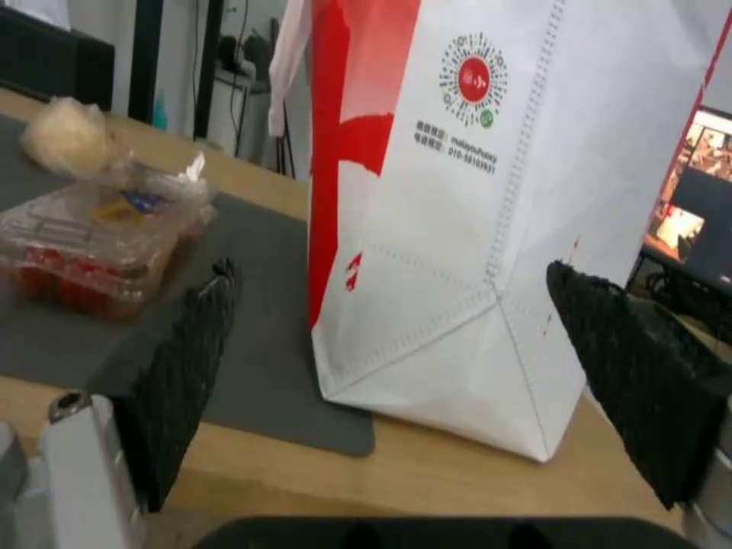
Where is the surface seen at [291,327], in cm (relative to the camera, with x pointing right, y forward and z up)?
(-7.1, 35.4, -3.7)

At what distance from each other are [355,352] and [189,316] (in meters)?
0.199

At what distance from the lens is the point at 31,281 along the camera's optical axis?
25.8 centimetres

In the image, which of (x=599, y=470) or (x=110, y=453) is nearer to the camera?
(x=110, y=453)

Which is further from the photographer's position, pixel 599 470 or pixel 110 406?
pixel 599 470

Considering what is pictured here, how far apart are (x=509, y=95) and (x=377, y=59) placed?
91mm

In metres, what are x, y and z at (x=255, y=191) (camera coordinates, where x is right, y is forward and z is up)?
(-0.191, 0.642, 0.110)

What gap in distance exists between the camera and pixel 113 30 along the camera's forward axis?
32.82 inches

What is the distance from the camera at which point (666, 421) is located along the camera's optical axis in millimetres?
82

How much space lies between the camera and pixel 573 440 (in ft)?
1.276

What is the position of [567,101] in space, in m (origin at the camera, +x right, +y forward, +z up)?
(0.135, 0.245, 0.088)

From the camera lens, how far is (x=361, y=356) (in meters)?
0.283

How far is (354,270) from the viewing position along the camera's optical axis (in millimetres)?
269

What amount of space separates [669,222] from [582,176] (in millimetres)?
1130

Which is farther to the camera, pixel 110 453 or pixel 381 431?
pixel 381 431

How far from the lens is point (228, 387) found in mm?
266

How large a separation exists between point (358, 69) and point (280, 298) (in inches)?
7.77

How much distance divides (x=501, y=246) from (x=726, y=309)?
4.161 feet

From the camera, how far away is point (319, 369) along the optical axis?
11.45 inches

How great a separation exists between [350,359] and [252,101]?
1986mm

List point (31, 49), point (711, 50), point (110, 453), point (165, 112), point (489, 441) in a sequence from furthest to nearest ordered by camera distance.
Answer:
point (165, 112)
point (31, 49)
point (489, 441)
point (711, 50)
point (110, 453)

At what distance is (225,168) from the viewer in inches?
27.09

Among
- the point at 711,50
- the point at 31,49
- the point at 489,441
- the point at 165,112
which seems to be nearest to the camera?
the point at 711,50
